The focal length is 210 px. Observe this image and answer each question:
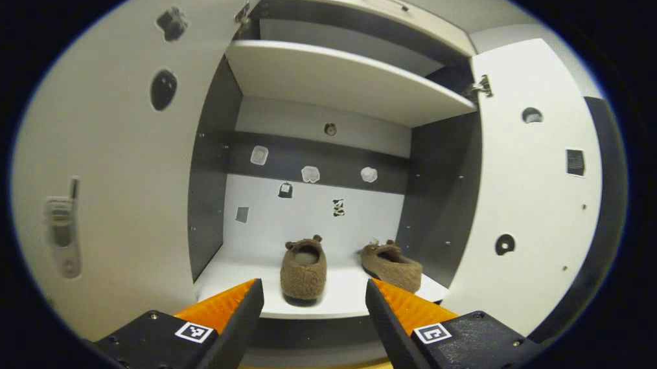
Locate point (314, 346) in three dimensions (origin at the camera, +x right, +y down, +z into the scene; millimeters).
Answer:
(-23, 404, 322)

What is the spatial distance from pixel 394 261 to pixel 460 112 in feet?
1.267

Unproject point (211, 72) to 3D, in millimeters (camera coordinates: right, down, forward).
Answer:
(-137, -156, 185)

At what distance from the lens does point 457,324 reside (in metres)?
0.061

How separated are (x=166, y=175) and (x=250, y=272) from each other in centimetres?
28.7

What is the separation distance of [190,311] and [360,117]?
1.784ft

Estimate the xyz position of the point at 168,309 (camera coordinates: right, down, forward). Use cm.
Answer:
(-16.3, 14.6, 12.4)

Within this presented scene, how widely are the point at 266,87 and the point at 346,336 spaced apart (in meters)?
0.682

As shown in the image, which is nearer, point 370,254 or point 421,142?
point 370,254

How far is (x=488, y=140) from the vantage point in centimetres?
28.8

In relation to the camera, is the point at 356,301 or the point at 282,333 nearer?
the point at 356,301

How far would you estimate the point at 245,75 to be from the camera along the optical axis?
332 mm

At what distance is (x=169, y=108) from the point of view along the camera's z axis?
126 mm

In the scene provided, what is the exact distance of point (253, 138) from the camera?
1.479 feet

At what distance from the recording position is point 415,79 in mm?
298

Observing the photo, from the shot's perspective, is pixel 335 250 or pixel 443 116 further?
pixel 335 250

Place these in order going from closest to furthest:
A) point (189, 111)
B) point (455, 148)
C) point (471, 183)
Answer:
point (189, 111) → point (471, 183) → point (455, 148)

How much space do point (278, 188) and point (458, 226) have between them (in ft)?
1.347

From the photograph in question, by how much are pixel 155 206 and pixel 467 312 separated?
0.473 meters

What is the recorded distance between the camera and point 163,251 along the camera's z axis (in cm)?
14.1

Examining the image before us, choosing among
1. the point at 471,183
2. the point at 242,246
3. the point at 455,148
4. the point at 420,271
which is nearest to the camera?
the point at 420,271

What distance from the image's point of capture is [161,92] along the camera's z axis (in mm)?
105

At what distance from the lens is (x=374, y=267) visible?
36.8cm
